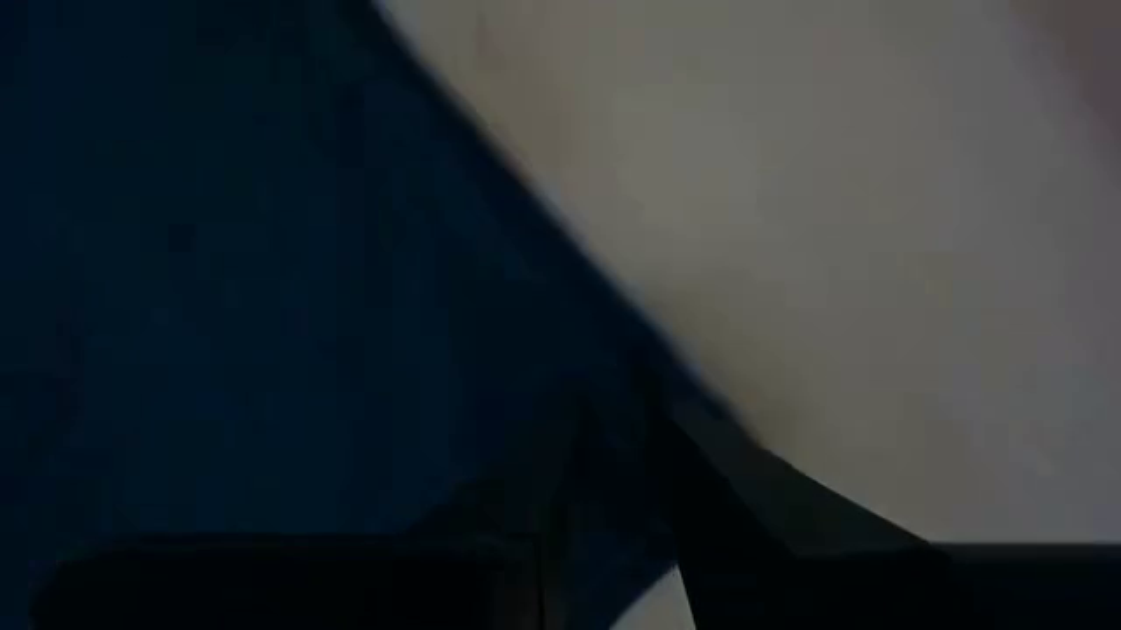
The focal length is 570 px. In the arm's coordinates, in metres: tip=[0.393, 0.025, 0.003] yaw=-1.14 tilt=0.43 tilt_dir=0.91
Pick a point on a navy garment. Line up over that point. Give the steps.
Navy garment: at (312, 317)
Where the gripper would land: (624, 409)
Error right in the picture ≈ -0.070 m
Error up in the picture ≈ 0.019 m
Picture right, in the arm's axes = (cos(yaw), sin(yaw)) = (cos(-1.14), sin(-1.14)) = (0.418, -0.909)
Picture up, in the arm's axes = (-sin(yaw), cos(yaw)) = (0.909, 0.418)
Move = error right × picture right + error up × picture up = -0.070 × (0.418, -0.909) + 0.019 × (0.909, 0.418) = (-0.012, 0.072) m
Goal = tip + move = (0.393, 0.025) + (-0.012, 0.072) = (0.381, 0.097) m
Distance to move = √((-0.012)² + 0.072²) = 0.073 m
Lined up before the move (within 0.02 m)? 0.073 ≥ 0.02, so no
